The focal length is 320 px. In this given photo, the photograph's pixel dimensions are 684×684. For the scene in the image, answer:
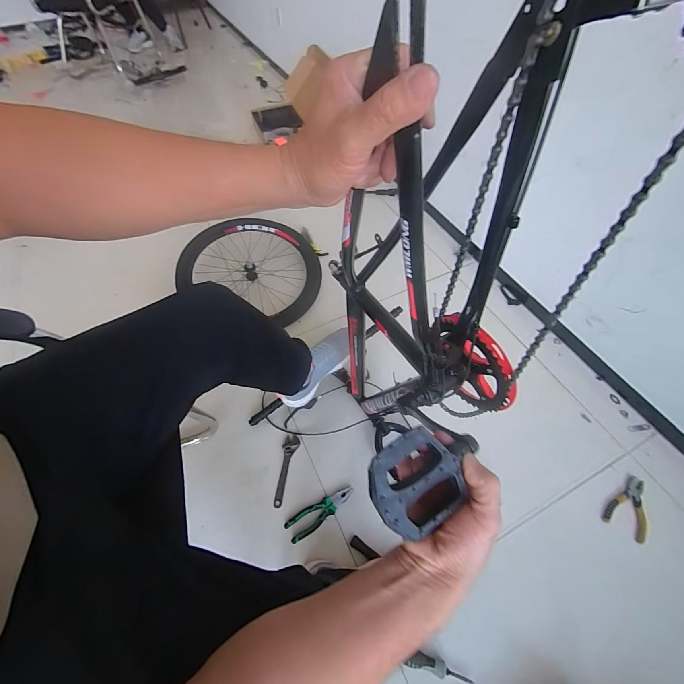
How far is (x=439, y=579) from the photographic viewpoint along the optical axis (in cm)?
28.0

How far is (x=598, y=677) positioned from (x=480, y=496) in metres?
0.701

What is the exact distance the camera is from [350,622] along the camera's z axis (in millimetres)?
269

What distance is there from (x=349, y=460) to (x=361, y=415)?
0.132 meters

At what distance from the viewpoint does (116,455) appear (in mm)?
424

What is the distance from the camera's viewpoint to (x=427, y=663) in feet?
2.096

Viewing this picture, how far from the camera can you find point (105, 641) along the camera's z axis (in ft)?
0.935

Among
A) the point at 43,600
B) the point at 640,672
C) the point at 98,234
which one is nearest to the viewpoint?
the point at 98,234

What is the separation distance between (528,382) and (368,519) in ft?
2.125

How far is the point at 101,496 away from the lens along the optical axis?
39.2 centimetres

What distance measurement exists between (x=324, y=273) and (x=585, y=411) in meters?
0.966

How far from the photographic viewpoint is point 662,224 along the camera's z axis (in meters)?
0.709

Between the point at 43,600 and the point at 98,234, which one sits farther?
the point at 43,600

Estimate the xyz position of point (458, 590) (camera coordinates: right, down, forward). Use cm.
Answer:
(9.9, 21.1, 27.3)

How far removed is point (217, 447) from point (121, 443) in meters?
0.519

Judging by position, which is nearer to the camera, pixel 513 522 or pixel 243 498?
pixel 513 522

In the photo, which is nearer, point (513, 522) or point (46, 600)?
point (46, 600)

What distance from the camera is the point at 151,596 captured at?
1.054ft

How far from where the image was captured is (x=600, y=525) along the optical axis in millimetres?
768

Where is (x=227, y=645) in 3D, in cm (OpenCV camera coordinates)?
(-9.8, 26.0, 27.6)

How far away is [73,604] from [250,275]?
1.029 m

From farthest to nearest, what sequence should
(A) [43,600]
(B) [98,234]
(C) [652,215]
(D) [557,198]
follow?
(D) [557,198] > (C) [652,215] > (A) [43,600] > (B) [98,234]

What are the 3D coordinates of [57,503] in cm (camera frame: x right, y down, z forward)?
(-32.9, 18.6, 37.2)
